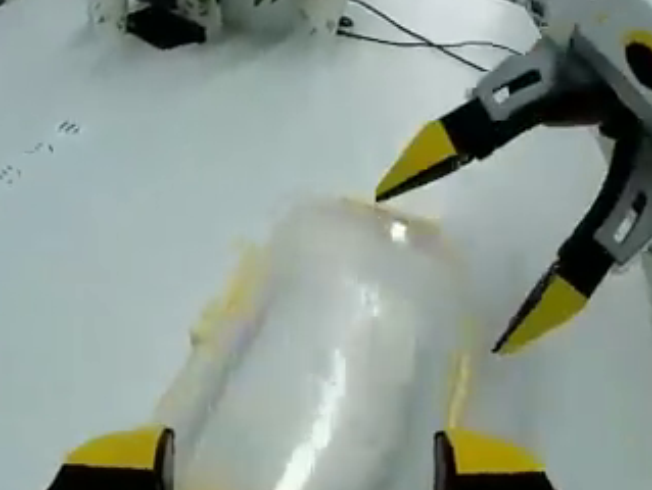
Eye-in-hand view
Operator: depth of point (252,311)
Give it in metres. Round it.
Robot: 0.27 metres
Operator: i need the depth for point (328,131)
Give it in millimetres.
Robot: 426 millimetres
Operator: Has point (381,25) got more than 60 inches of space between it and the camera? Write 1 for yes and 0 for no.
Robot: 0
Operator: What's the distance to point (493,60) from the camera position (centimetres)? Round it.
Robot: 73 centimetres
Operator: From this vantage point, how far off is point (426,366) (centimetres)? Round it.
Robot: 26 centimetres
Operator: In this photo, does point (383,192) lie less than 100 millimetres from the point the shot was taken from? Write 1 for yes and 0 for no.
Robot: 0
